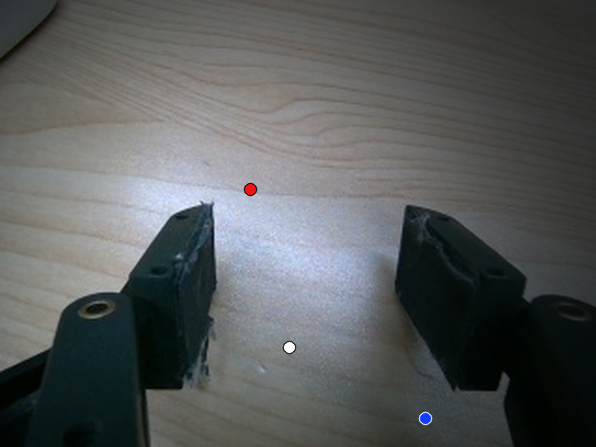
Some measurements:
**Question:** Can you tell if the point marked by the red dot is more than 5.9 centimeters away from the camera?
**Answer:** yes

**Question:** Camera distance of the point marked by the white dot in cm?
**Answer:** I'd estimate 10.2 centimeters.

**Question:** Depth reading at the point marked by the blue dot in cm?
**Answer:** It's roughly 9.7 centimeters from the lens.

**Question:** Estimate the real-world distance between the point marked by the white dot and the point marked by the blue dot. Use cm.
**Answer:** Somewhere around 3.6 centimeters.

